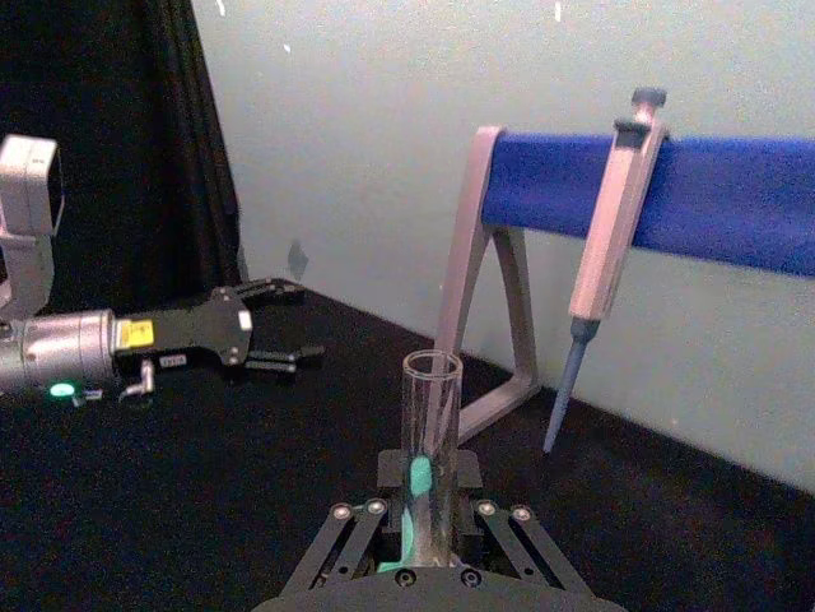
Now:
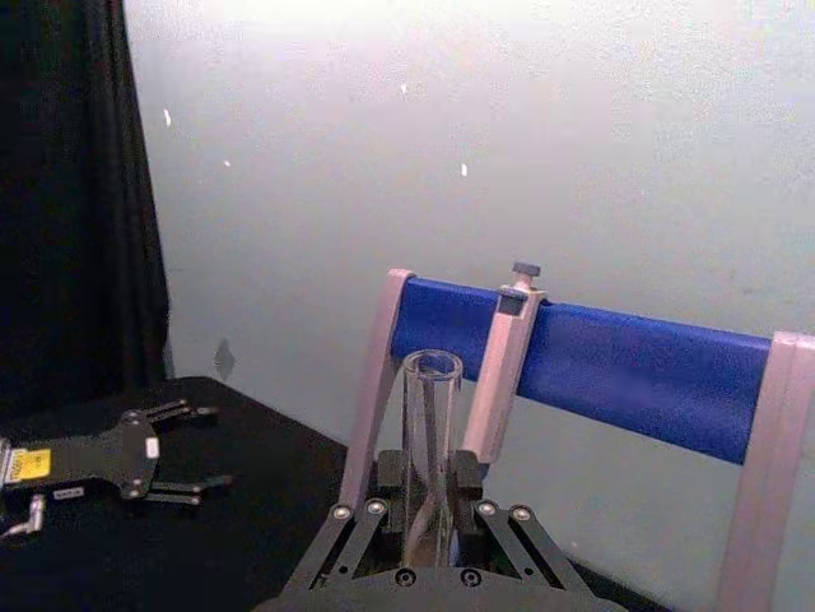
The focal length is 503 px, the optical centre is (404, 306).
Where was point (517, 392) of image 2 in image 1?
[633, 243]
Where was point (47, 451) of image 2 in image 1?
[149, 322]
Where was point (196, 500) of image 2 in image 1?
[292, 368]
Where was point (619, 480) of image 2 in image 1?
[731, 351]
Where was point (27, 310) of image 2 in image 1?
[109, 218]
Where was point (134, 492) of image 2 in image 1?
[233, 359]
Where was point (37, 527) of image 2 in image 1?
[149, 388]
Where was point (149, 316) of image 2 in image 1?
[221, 222]
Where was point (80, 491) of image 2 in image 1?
[183, 359]
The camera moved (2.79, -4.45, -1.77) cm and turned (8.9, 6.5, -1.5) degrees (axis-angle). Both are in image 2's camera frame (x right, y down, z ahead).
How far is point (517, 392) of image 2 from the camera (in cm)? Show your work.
In image 1: (633, 243)
Lens distortion: small
Without the rotation = (633, 243) rotated by (-8.9, -6.5, 1.5) degrees = (566, 328)
Shift in y = 328 - 392 = -64 px
Pixels from centre = 328 - 306 = 22 px
Depth = (focal length * move down - pixels from centre * move ahead) / shift = (503 * (-4.45) - 22 * (-1.77)) / (-64) = (-2238.35 - (-38.94)) / (-64) = -2199.41 / (-64) = 34.4 cm
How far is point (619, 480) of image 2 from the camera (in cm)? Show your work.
In image 1: (731, 351)
Lens distortion: small
Without the rotation = (731, 351) rotated by (-8.9, -6.5, 1.5) degrees = (660, 434)
Shift in y = 434 - 480 = -46 px
Pixels from centre = 434 - 306 = 128 px
Depth = (focal length * move down - pixels from centre * move ahead) / shift = (503 * (-4.45) - 128 * (-1.77)) / (-46) = (-2238.35 - (-226.56)) / (-46) = -2011.79 / (-46) = 43.7 cm
